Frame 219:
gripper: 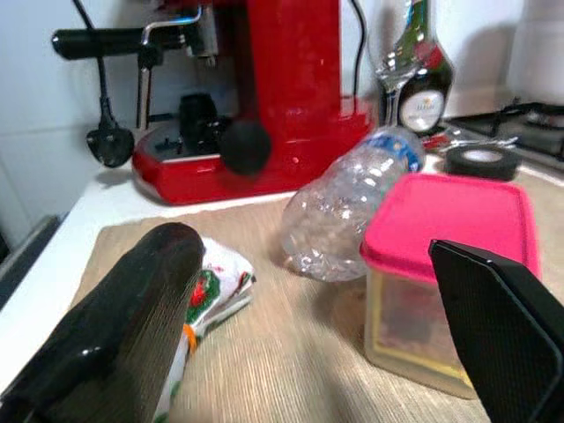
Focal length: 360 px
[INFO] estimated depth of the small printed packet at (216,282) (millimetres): 202
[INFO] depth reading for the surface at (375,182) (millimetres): 255
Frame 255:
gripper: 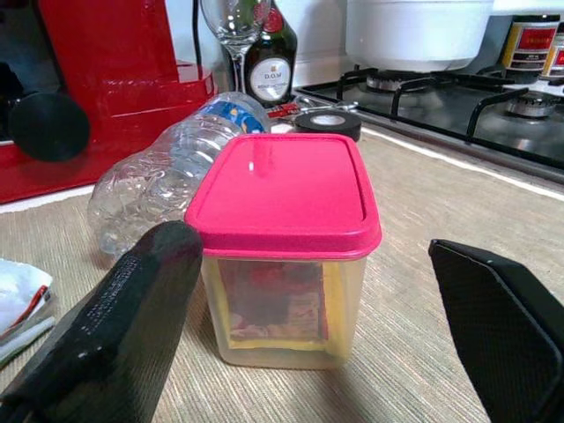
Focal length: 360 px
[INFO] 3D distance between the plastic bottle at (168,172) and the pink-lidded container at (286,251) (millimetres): 102
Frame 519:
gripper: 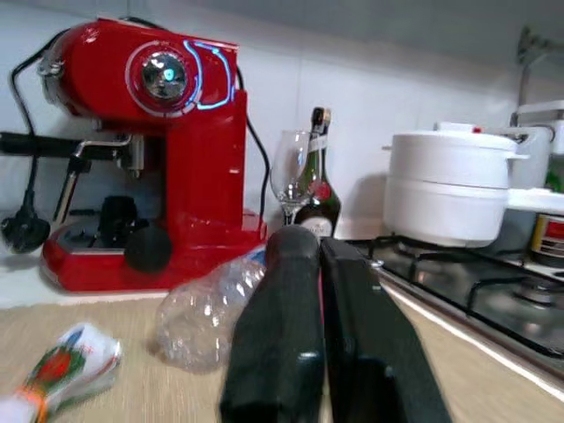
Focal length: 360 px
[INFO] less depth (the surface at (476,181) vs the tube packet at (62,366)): tube packet at (62,366)
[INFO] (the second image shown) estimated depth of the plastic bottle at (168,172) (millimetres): 187
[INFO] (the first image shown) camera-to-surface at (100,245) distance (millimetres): 300
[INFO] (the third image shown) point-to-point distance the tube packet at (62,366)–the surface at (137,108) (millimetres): 260
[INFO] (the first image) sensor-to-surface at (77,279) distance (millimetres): 258
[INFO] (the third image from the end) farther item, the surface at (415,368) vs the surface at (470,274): surface at (415,368)
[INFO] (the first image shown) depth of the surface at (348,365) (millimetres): 179
